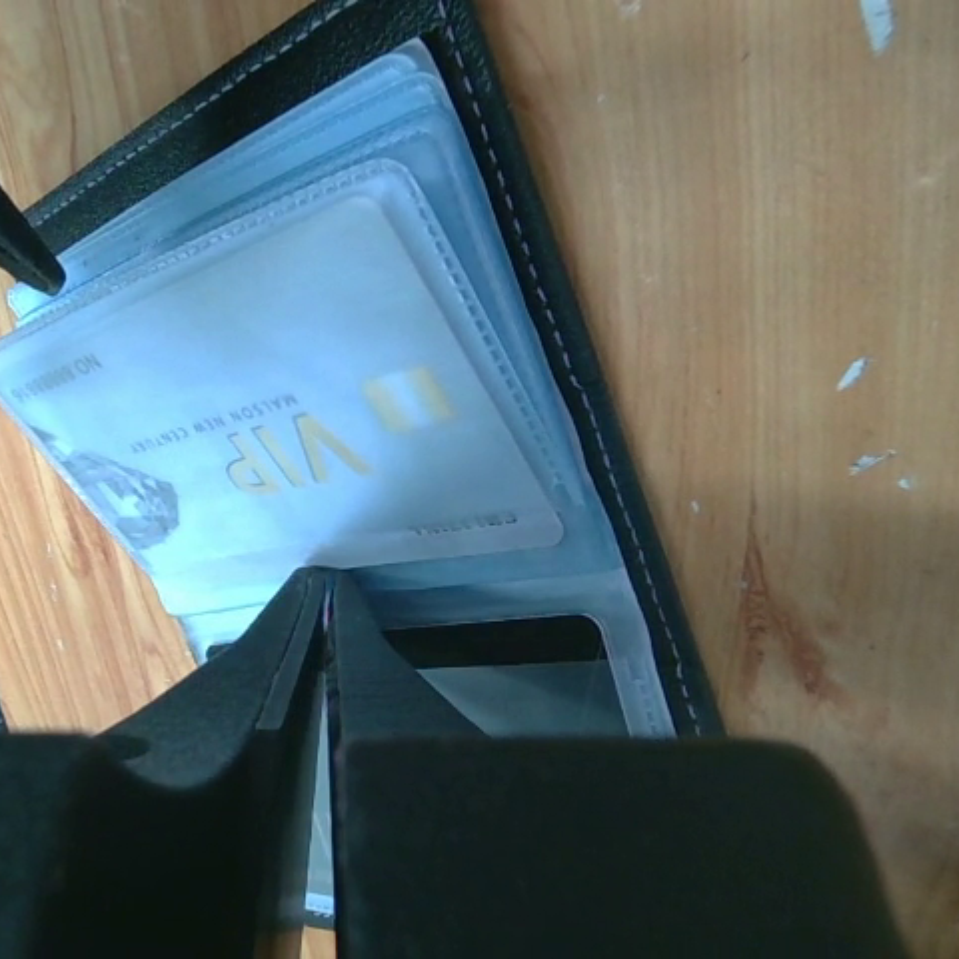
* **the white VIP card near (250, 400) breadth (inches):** 2.2
